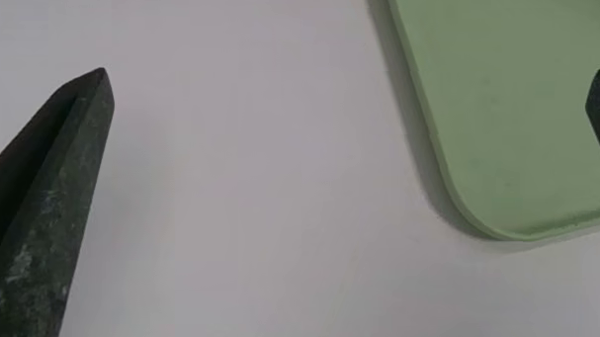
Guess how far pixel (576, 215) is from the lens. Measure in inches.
Roughly 12.2 in.
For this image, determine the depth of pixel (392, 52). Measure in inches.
Roughly 12.4 in.
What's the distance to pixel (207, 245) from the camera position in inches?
Roughly 10.6 in.
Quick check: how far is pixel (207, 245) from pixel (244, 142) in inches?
Roughly 1.9 in.
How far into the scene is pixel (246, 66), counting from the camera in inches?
Roughly 11.6 in.
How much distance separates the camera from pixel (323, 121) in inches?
Roughly 11.7 in.
